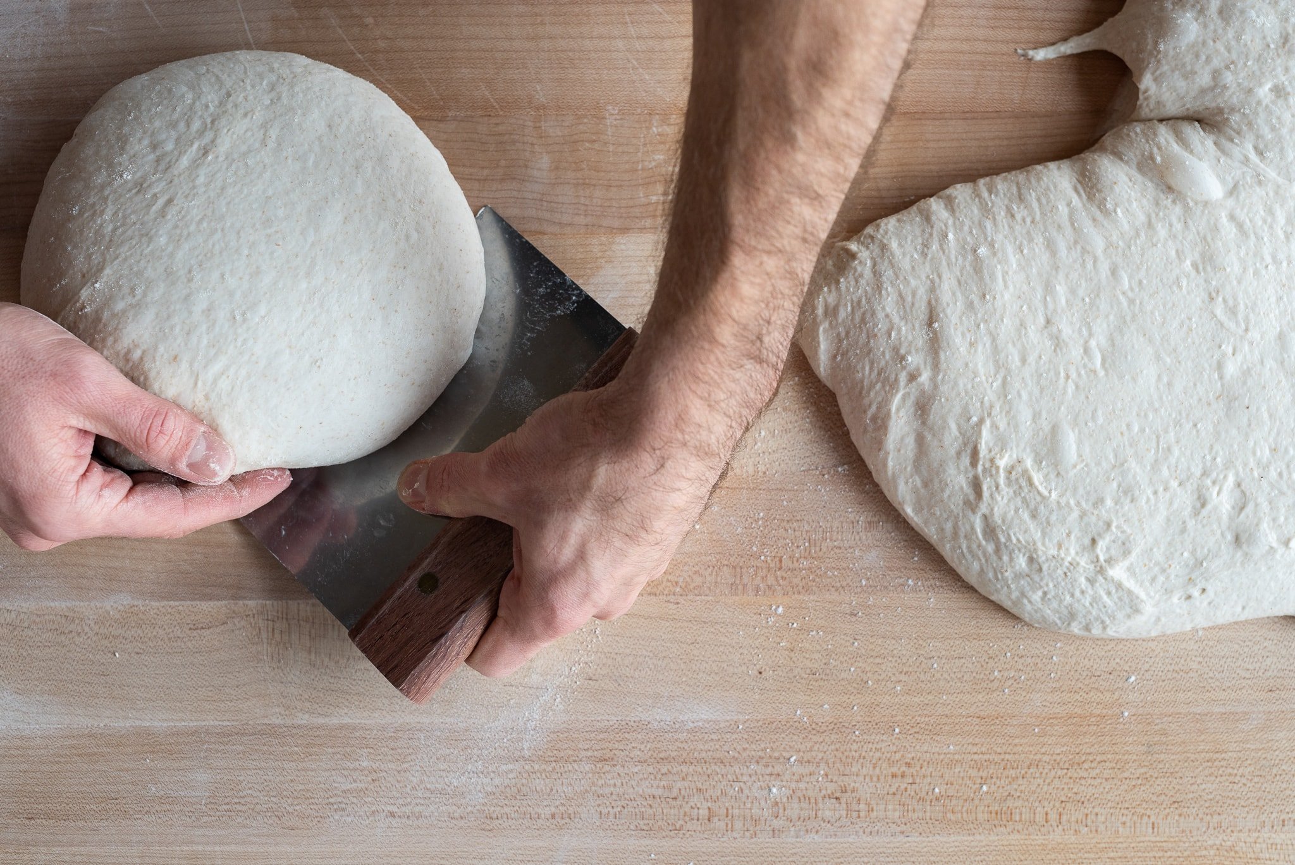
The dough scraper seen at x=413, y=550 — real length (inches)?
6.3in
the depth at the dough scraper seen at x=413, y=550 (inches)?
15.3in
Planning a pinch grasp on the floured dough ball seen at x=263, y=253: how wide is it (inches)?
6.1in
